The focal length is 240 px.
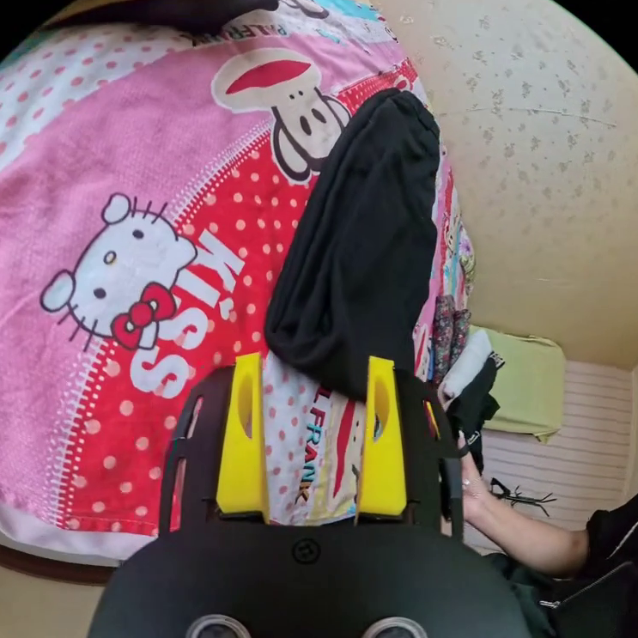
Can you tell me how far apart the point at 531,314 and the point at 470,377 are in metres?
2.386

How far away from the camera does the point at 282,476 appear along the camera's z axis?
0.713 ft

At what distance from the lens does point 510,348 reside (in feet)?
8.244

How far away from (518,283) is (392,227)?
245.7 centimetres

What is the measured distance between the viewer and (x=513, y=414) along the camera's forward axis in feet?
7.096

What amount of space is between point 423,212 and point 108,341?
61.9cm

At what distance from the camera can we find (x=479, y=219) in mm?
1667

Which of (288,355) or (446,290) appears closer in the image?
(288,355)

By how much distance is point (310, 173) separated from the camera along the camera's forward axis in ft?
0.943

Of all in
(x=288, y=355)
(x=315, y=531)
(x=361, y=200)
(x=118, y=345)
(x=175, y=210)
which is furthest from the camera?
(x=361, y=200)

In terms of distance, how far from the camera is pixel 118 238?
13.0 centimetres

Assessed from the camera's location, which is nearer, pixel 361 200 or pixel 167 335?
pixel 167 335

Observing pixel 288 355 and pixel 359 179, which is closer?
pixel 288 355

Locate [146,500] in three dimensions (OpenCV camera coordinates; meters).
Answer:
(-0.129, 0.125, 0.115)

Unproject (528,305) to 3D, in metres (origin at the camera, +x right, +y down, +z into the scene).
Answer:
(2.313, -0.265, 2.108)

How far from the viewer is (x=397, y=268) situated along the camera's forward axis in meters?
0.429

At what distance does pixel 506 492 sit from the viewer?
1.961 meters

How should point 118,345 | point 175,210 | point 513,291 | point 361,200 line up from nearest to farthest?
point 118,345, point 175,210, point 361,200, point 513,291

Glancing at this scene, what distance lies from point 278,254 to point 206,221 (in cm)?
8.3

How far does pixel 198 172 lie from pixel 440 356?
951 mm

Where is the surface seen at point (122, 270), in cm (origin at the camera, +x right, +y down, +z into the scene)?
(-13.1, -3.9, 13.2)

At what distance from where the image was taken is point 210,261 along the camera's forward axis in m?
0.187

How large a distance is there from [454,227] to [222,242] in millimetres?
1696
